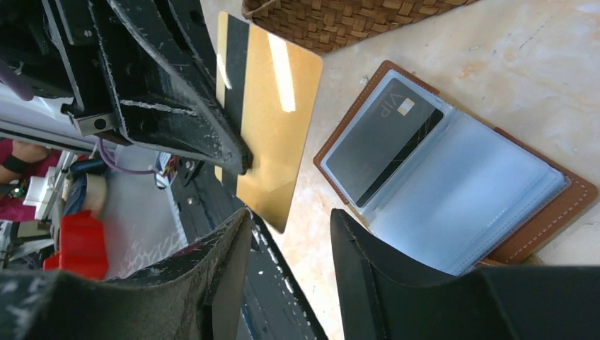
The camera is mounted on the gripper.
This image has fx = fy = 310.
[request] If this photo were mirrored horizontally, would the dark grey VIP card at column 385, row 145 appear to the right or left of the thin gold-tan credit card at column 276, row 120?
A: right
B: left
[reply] B
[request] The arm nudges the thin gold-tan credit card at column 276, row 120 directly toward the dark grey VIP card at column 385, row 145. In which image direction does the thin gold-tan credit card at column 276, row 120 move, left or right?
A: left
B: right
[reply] B
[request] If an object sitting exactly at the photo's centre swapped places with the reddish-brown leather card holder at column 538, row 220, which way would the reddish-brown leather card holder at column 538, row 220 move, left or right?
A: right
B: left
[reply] B
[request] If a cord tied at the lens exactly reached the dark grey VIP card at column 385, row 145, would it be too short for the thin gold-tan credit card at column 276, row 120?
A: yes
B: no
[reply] B
